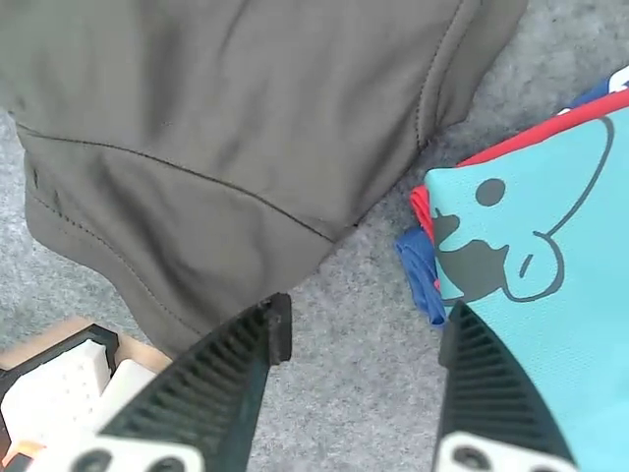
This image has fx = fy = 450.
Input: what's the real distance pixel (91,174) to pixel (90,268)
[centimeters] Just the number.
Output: 5
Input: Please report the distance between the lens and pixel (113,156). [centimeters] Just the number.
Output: 20
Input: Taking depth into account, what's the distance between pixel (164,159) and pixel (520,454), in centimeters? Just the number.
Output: 18
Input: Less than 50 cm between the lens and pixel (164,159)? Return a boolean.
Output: True
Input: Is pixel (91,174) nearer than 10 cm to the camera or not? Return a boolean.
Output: False
